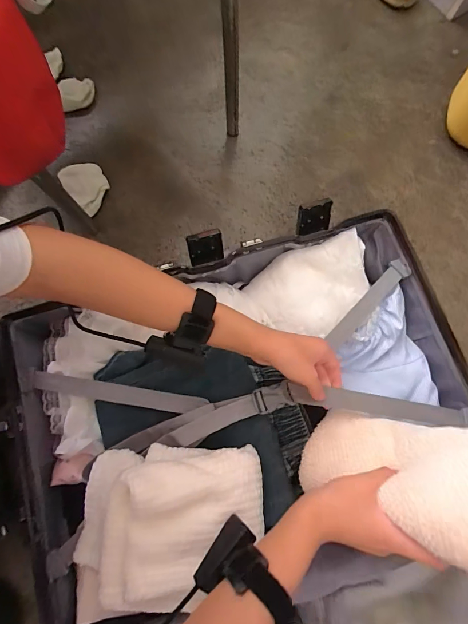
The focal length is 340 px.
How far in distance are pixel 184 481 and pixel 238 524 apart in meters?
0.072

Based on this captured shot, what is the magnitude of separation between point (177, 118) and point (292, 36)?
326 mm

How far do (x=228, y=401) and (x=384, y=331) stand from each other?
0.264m

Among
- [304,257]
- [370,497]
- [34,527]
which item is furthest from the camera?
[304,257]

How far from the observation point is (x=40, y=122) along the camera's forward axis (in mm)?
391

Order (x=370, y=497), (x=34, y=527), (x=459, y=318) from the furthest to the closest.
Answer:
(x=459, y=318) → (x=34, y=527) → (x=370, y=497)

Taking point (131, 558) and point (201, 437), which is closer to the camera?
point (131, 558)

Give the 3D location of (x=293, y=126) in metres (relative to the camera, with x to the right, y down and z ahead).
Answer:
(0.125, -0.389, 0.706)

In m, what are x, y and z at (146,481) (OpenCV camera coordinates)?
(-0.092, 0.180, 0.354)

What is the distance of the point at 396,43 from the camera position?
797 mm

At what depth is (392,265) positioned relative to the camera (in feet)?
1.740

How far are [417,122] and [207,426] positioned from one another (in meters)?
0.754

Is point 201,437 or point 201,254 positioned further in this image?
point 201,254

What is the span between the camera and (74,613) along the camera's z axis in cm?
40.5

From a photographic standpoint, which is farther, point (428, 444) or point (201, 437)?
point (201, 437)

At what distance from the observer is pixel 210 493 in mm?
372

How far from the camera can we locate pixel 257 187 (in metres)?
0.671

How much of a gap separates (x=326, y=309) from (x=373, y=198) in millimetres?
315

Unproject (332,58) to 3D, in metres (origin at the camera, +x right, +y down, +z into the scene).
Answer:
(0.214, -0.554, 0.737)

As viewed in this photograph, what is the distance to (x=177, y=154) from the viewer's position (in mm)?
684

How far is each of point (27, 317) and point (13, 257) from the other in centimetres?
24.2

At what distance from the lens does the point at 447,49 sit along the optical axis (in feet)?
2.496

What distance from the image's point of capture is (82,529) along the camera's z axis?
0.426 m
